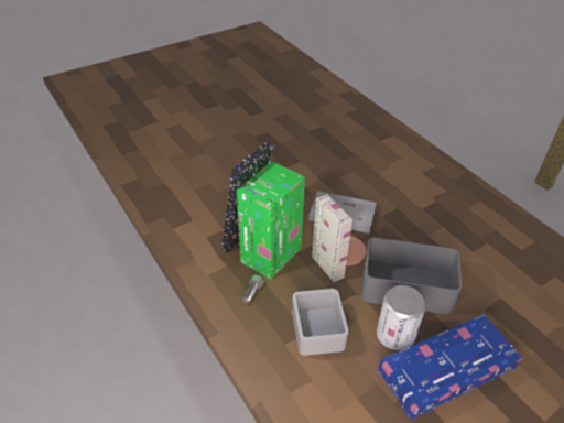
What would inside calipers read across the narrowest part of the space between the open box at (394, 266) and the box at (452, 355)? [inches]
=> 1.8 inches
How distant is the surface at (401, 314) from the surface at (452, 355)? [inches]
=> 5.0 inches
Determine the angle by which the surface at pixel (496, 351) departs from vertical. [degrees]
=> 90 deg
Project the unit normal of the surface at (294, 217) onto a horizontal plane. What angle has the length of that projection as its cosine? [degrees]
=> 0 deg
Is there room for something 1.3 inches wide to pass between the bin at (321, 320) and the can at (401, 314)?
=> yep
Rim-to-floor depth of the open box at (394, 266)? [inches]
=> 2.7 inches
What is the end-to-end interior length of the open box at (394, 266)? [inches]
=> 7.0 inches
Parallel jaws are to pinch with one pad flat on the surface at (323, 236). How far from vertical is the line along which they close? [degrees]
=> 90 deg
